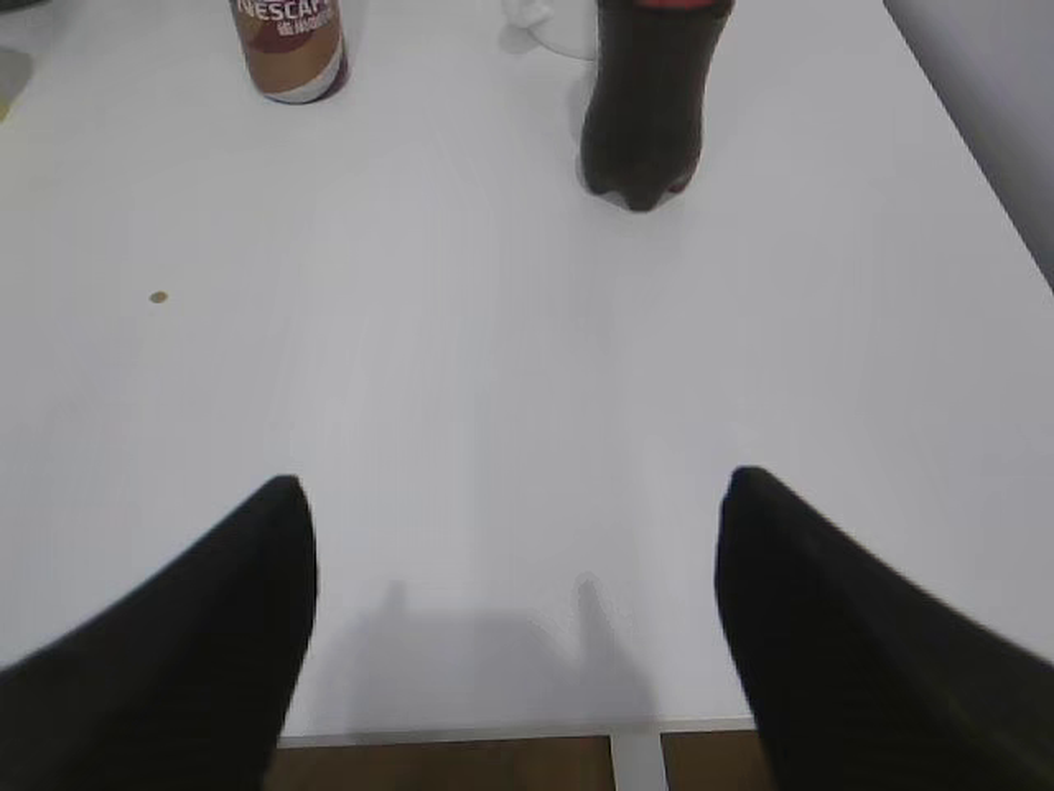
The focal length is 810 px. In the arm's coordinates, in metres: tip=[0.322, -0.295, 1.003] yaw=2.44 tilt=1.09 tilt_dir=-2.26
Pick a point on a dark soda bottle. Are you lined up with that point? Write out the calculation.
Dark soda bottle: pixel (648, 99)
Where the gripper would land if lowered straight down: (538, 783)
Error right in the image ≈ 0.057 m
Error up in the image ≈ 0.254 m
Image right, in the arm's axes = (cos(yaw), sin(yaw)) = (cos(2.44), sin(2.44)) = (-0.764, 0.645)
Image up, in the arm's axes = (-sin(yaw), cos(yaw)) = (-0.645, -0.764)
Move = error right × image right + error up × image up = 0.057 × (-0.764, 0.645) + 0.254 × (-0.645, -0.764) = (-0.207, -0.157) m
New position = tip + move = (0.322, -0.295) + (-0.207, -0.157) = (0.115, -0.452) m
Length of the move = √((-0.207)² + (-0.157)²) = 0.260 m
Lined up (within 0.02 m)? 0.260 ≥ 0.02, so no
